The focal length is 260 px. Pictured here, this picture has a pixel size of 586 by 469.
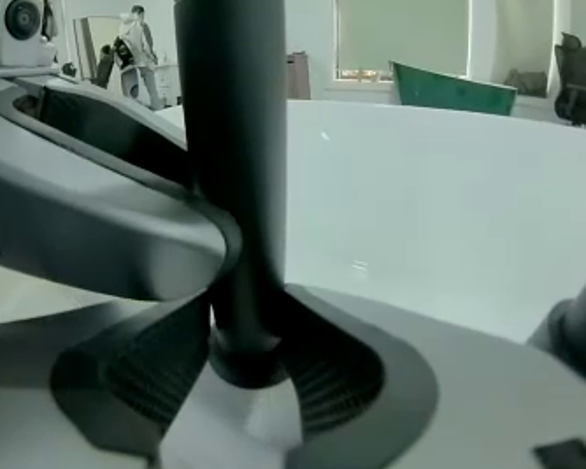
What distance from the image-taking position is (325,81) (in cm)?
302.8

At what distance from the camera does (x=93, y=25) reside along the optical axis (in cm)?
260.6

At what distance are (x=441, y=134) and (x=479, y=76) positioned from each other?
2950 millimetres

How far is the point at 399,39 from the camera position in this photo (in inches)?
97.94

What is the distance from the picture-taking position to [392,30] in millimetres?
2452

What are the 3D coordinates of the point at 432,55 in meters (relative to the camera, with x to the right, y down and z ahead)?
(1.728, -1.919, 2.485)

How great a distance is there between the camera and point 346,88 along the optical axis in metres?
2.994

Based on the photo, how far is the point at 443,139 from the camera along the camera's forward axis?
60.7cm

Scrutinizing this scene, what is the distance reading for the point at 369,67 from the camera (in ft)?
9.125

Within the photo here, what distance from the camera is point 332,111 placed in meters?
0.635

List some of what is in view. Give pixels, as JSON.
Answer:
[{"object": "handle", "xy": [230, 21]}]

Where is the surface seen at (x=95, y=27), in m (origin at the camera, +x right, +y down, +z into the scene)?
(-3.217, -3.221, 2.635)
